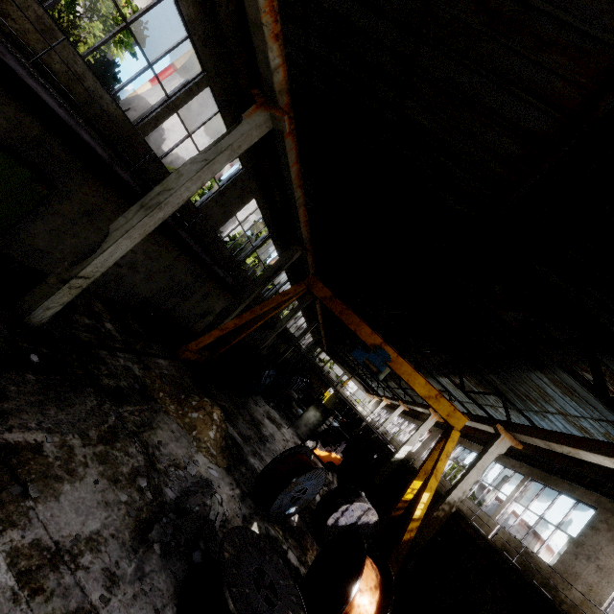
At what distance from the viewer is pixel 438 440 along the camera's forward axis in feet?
42.8

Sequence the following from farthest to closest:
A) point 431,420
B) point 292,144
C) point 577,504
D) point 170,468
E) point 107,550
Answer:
point 431,420 > point 577,504 > point 292,144 > point 170,468 > point 107,550

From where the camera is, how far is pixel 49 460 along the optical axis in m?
4.81

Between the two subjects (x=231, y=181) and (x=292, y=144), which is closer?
(x=292, y=144)

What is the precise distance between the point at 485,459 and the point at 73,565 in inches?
537

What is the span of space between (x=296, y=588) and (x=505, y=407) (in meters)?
13.1

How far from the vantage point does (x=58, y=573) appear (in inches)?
148

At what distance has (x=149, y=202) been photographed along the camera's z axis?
721 centimetres

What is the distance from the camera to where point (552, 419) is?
12.8m

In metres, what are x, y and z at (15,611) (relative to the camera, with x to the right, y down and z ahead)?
(-3.03, 3.17, 3.19)

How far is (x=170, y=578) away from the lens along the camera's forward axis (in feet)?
16.1

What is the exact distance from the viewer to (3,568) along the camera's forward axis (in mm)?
3377

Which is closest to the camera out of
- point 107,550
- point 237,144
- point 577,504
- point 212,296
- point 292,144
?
point 107,550

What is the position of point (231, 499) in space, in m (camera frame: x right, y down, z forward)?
(-1.99, 5.08, 8.11)

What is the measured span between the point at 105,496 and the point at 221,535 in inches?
111

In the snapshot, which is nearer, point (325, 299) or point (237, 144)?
point (237, 144)

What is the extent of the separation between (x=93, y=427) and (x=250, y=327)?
30.7ft

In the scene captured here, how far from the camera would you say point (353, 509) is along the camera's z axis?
10.2m

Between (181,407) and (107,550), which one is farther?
(181,407)

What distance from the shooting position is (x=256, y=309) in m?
13.8

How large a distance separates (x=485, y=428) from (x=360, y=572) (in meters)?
11.3

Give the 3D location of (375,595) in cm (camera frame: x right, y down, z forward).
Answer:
(141, 591, 630)

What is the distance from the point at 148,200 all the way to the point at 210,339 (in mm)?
7143
